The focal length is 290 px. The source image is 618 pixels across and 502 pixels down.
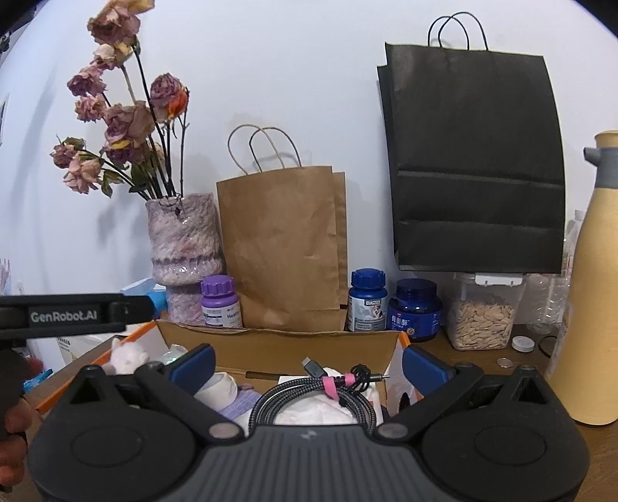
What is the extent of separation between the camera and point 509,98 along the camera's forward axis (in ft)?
0.832

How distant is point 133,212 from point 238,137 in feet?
1.052

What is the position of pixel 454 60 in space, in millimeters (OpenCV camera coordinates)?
(197, -297, 269)

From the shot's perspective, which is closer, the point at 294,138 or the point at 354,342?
the point at 354,342

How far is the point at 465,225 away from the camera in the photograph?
0.319 metres

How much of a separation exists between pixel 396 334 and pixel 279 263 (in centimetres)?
20.7

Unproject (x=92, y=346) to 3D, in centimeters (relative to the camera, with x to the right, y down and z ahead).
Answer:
(-73.3, 23.0, 74.6)

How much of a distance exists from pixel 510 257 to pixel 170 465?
39.7 cm

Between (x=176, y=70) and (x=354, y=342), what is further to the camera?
(x=176, y=70)

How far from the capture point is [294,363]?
335 mm

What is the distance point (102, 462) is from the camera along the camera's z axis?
35mm

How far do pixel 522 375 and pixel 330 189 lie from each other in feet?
1.214

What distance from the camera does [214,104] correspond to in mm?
455

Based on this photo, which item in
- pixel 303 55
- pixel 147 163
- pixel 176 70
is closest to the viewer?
pixel 147 163

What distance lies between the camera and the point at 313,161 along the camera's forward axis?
45.2 cm

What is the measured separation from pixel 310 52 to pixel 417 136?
0.271 meters

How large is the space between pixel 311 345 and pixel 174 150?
0.462 m

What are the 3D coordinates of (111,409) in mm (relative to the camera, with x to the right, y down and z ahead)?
(-49, 32, 53)

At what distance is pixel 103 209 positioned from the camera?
593mm

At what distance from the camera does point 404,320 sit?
40.5 cm

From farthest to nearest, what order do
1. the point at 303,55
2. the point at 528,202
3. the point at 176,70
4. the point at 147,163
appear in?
the point at 176,70
the point at 303,55
the point at 147,163
the point at 528,202

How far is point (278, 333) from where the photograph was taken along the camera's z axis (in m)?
0.326

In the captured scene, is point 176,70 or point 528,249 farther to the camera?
point 176,70
